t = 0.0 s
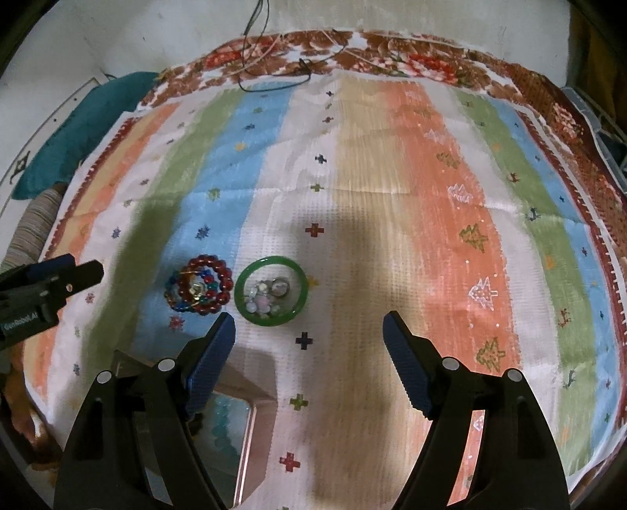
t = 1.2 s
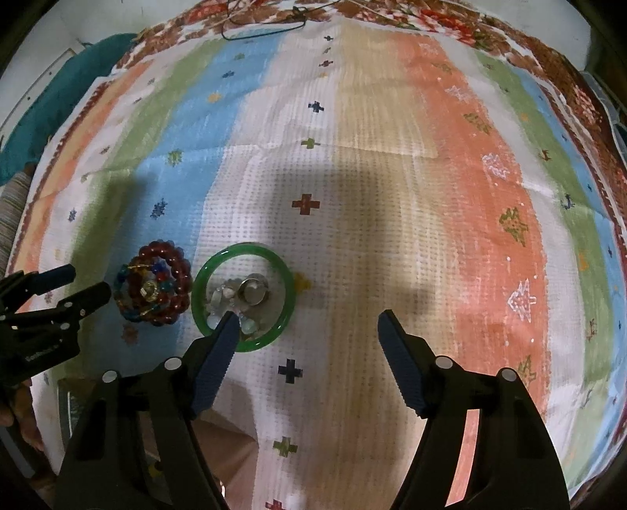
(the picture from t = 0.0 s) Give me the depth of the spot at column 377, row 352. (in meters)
About 0.192 meters.
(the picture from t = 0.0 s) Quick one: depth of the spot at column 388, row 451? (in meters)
About 0.146 meters.
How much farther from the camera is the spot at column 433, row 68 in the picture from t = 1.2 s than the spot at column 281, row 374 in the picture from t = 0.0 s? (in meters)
0.054 meters.
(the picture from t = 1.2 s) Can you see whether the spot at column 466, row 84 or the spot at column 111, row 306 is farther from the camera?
The spot at column 466, row 84.
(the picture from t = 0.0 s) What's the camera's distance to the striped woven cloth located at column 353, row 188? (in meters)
About 0.281 meters.
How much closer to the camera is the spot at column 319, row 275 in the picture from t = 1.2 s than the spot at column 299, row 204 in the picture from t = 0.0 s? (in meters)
0.119 meters.
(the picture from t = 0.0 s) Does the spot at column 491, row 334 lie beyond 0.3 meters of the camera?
No.
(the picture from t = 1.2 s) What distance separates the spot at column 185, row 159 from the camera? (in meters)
About 0.203 meters.
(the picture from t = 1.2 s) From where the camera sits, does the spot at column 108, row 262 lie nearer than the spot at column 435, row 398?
No.
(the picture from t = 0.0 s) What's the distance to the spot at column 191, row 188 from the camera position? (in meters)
About 0.318 meters.
